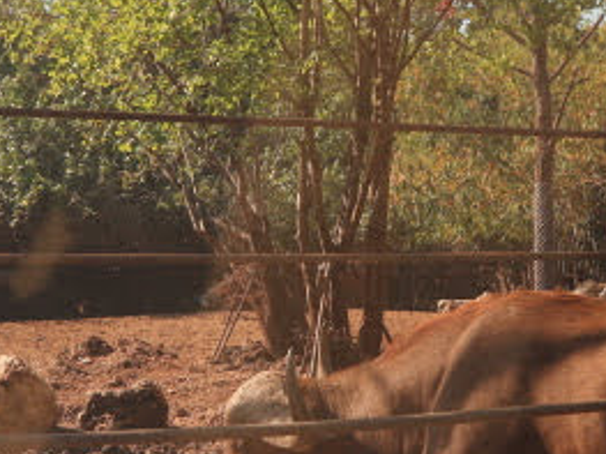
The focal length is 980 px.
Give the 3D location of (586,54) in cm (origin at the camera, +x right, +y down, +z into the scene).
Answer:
(517, -315, 1788)

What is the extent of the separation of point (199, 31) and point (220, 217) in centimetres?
401

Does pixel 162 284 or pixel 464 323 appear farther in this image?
pixel 162 284

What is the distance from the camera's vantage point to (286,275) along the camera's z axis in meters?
11.5

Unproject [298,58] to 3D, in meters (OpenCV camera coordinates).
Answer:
(-0.04, -1.58, 9.24)

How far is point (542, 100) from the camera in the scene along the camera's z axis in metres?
14.3

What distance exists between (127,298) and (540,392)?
50.7ft

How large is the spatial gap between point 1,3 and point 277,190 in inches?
195

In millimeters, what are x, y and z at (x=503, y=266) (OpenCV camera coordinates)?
(2303, 450, 11251)

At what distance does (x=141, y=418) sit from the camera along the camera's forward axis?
7.63 metres

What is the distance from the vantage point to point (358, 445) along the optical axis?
4184 millimetres

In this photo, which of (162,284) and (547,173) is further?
(162,284)

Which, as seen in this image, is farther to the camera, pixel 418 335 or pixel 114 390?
pixel 114 390

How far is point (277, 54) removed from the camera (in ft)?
31.8

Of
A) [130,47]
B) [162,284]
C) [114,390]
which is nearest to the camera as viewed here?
[114,390]

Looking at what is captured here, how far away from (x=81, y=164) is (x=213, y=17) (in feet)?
30.5

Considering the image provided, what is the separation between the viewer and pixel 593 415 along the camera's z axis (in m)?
3.37

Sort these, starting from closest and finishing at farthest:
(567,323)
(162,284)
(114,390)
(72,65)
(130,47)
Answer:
(567,323), (114,390), (130,47), (72,65), (162,284)

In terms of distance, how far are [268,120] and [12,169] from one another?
15.7 m

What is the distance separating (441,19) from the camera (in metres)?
9.65

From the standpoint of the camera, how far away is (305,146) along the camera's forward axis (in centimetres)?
887

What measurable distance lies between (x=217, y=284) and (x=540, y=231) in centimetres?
641

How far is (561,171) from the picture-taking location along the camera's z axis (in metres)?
15.0
